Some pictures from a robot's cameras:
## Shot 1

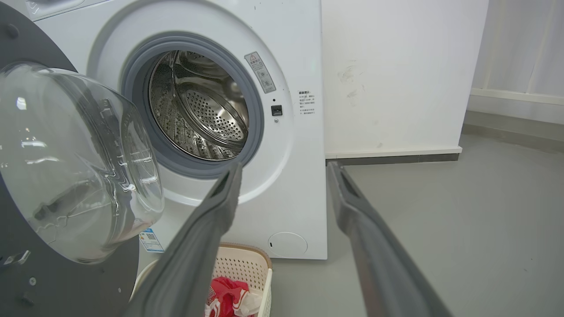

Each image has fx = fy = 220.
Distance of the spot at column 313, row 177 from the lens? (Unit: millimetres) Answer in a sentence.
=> The estimated depth of the spot at column 313, row 177 from the camera is 507 mm.
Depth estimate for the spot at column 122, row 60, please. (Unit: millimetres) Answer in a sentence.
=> The range from the camera to the spot at column 122, row 60 is 465 mm.
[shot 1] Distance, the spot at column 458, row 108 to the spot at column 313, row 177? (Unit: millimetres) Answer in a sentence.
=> The vector from the spot at column 458, row 108 to the spot at column 313, row 177 has a length of 871 mm.
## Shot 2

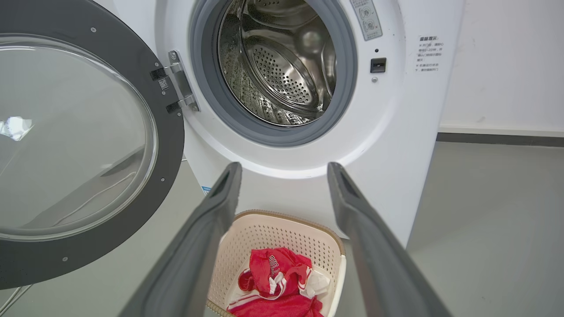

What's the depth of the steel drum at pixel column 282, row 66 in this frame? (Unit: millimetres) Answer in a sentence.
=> The picture puts the steel drum at pixel column 282, row 66 at a depth of 777 mm.
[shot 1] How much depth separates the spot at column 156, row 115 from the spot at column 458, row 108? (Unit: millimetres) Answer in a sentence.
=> The distance from the camera to the spot at column 458, row 108 minus the distance to the spot at column 156, row 115 comes out to 337 mm.
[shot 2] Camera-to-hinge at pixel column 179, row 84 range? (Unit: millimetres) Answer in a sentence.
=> Measured from the camera, the hinge at pixel column 179, row 84 is 493 mm away.
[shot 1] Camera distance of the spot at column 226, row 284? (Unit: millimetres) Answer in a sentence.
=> From the lens, the spot at column 226, row 284 is about 600 mm away.
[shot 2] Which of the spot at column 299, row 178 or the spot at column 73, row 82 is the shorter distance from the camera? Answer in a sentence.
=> Comparing the spot at column 299, row 178 with the spot at column 73, row 82, the nearer to the camera is the spot at column 73, row 82.
